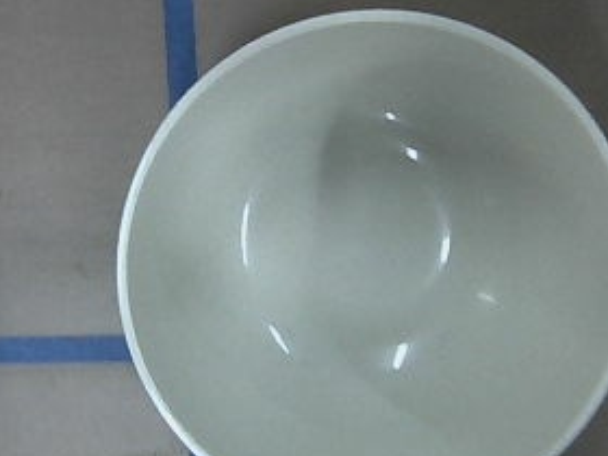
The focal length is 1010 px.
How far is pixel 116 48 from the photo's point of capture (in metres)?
0.34

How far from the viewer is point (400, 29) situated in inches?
11.21

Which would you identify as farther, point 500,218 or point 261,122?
point 500,218

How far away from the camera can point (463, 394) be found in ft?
1.12

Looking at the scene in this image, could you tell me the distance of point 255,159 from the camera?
13.18 inches

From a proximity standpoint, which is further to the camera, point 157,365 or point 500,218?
point 500,218

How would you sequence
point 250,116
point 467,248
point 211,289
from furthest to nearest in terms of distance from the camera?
point 467,248, point 211,289, point 250,116

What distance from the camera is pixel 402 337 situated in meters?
0.36

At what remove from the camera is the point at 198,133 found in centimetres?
29.5

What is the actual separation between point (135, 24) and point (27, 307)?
0.350ft

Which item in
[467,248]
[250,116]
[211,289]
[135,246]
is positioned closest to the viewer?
[135,246]

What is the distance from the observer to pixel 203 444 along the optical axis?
0.30m

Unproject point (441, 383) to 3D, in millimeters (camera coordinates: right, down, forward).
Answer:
(48, 55, 351)

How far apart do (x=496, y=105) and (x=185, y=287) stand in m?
0.12

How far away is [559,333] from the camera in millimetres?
320

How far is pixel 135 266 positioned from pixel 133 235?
10 mm

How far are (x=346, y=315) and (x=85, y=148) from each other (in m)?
0.11

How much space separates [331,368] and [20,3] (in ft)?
0.54

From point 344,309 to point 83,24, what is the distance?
13.4 cm

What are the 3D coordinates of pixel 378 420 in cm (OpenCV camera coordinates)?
(2.6, 6.7, 35.1)

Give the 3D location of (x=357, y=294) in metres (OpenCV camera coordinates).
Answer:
(0.019, 0.024, 0.364)

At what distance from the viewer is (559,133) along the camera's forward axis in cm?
29.6

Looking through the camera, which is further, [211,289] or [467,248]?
[467,248]
